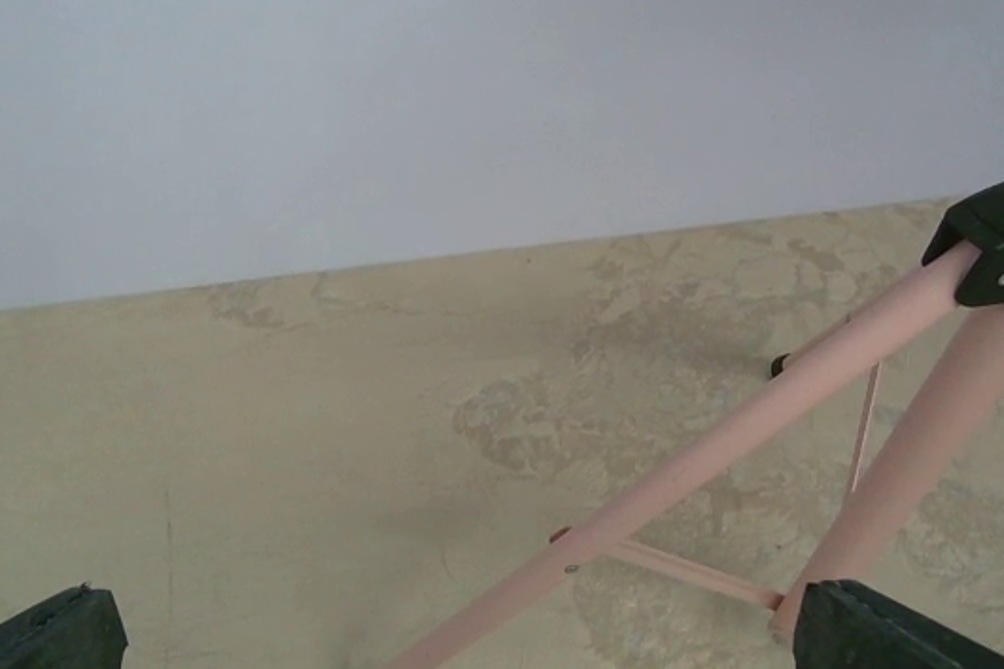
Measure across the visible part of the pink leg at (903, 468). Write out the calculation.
True size ≈ 1.9 cm
Edges: (882, 452), (930, 488)
Size in the image = √((930 - 882)² + (488 - 452)²) = 60 px
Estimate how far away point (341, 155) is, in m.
0.522
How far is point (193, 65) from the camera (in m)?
0.458
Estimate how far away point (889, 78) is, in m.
0.569
